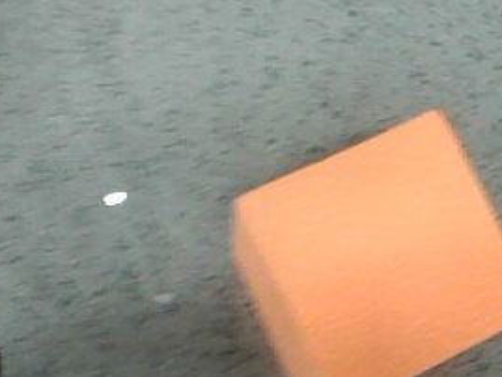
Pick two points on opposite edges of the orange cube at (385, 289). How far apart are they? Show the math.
True size ≈ 5.8 cm
Edges: (319, 160), (426, 367)
Size in pixels = √((426 - 319)² + (367 - 160)²) = 233 px
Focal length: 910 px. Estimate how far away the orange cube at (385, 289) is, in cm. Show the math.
Distance = focal length · true size / size in pixels = 910 · 5.8 / 233 = 22.7 cm
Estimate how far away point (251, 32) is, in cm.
31.5
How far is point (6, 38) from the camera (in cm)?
30.5
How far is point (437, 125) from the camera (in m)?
0.24
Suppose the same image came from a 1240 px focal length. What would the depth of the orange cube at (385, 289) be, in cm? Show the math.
Distance = focal length · true size / size in pixels = 1240 · 5.8 / 233 = 30.9 cm
